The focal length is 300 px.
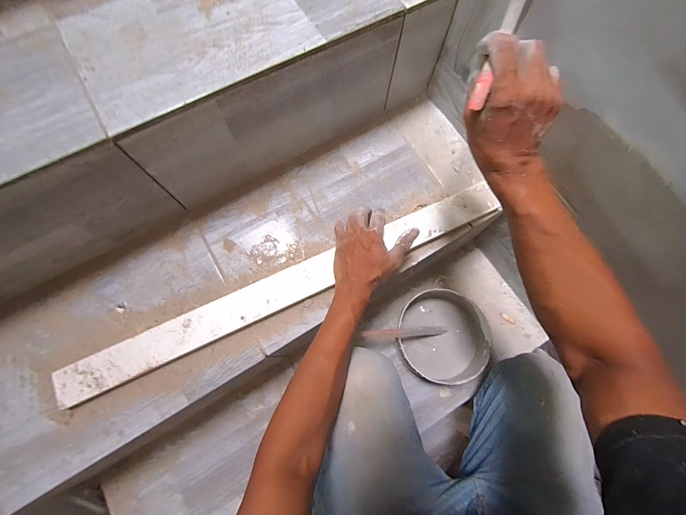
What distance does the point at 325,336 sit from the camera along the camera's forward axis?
40.2 cm

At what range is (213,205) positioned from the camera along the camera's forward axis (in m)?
0.510

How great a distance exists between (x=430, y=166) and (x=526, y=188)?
0.259 meters

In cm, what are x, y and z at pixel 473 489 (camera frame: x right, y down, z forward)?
(18.7, 33.2, 42.9)

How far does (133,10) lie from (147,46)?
69 mm

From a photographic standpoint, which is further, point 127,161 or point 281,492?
point 127,161

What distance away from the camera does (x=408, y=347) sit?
0.630 metres

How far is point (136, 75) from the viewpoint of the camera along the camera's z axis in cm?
35.1

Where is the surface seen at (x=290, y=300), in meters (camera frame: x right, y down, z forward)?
(-0.080, 0.067, 0.463)

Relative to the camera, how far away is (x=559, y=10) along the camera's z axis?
332mm

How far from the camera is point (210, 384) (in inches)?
17.39

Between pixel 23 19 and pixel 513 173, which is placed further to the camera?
pixel 23 19

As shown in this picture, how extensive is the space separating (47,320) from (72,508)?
0.358 metres

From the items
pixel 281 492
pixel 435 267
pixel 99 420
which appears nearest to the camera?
pixel 281 492

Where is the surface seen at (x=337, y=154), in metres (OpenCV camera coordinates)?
(-0.011, -0.189, 0.549)

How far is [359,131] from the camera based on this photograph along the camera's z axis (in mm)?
571

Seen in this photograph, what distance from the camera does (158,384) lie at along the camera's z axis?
437 mm

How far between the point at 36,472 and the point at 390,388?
49.3cm

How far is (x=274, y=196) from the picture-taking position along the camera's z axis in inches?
20.63

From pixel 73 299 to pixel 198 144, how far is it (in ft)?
1.037

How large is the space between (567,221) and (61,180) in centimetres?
55.4

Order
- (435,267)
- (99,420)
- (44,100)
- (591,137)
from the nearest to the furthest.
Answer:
(44,100)
(591,137)
(99,420)
(435,267)

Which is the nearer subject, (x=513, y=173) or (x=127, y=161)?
(x=513, y=173)
